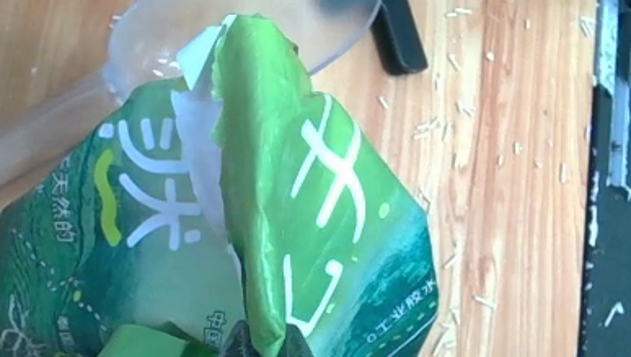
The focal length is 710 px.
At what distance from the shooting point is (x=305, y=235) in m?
0.145

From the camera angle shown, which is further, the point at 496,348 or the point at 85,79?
the point at 496,348

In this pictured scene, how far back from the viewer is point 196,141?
0.458 feet

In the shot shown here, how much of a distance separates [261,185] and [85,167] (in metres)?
0.065

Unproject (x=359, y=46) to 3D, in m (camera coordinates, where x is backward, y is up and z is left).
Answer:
(-0.350, 0.063, -0.020)

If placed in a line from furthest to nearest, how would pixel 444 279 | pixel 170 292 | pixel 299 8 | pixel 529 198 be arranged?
1. pixel 529 198
2. pixel 444 279
3. pixel 299 8
4. pixel 170 292

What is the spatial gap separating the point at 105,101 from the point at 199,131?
0.168m

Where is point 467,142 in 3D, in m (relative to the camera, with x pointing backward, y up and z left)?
(-0.360, 0.017, -0.075)

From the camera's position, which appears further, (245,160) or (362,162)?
(362,162)

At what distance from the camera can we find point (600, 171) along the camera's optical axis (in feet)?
1.258

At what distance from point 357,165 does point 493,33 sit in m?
0.246

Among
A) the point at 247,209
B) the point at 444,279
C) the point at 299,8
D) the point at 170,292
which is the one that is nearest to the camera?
the point at 247,209

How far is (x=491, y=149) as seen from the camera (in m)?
0.364

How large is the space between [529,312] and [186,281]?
0.815 ft

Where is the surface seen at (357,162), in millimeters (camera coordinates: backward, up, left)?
(-158, 3, -9)

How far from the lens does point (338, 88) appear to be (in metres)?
0.342

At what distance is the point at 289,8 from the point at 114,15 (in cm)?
8.3

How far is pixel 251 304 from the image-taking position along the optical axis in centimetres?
12.0

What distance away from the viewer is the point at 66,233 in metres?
0.172

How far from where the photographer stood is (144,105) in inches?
6.27

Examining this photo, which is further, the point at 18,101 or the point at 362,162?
the point at 18,101

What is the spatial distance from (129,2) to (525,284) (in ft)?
0.759

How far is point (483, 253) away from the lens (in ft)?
1.150
